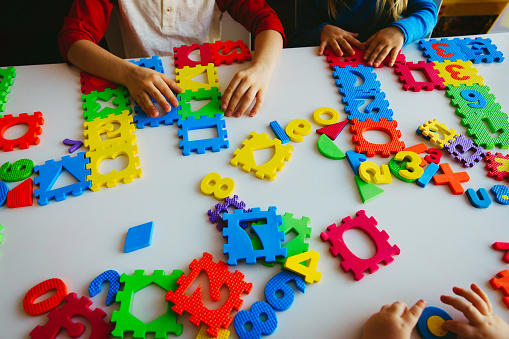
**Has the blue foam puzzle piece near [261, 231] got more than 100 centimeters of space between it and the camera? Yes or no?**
No

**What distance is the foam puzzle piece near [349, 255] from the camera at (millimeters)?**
About 656 millimeters

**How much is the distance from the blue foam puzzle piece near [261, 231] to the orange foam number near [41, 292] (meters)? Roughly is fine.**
About 0.32 meters

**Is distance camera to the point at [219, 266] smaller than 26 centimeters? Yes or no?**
No

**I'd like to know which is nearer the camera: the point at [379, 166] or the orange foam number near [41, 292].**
The orange foam number near [41, 292]

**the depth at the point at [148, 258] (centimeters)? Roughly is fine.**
About 66 centimeters

